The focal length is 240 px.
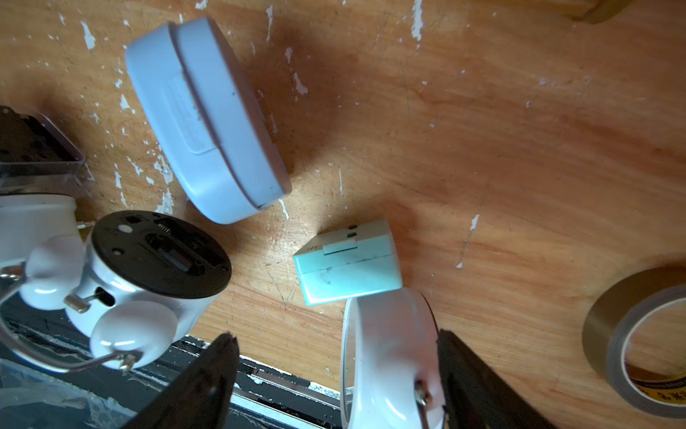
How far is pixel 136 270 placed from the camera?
13.5 cm

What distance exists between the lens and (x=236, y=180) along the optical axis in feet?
0.355

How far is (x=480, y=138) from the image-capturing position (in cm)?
17.3

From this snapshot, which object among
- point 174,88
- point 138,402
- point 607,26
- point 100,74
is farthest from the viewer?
point 138,402

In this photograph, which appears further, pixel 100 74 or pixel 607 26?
pixel 100 74

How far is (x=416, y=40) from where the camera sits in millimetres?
166

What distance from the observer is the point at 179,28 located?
10.1 cm

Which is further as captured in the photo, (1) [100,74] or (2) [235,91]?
(1) [100,74]

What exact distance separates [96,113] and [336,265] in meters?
0.241

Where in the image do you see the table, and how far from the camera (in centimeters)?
[483,129], 17.2 centimeters

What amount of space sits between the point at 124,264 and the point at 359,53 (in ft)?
0.630

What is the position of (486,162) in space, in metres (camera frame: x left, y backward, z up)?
(-0.110, -0.176, 0.032)

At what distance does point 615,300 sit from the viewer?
174 mm

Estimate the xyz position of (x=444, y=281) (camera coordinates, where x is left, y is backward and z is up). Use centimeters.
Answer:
(-8.9, -19.7, -5.6)

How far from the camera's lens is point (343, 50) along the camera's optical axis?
6.79 inches

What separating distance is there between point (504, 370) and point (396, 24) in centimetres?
27.1

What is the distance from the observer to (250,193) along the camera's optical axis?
11.5 cm

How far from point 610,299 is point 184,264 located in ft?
1.007
